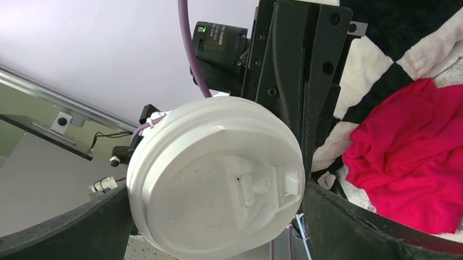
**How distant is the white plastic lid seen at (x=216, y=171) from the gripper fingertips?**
about 20 mm

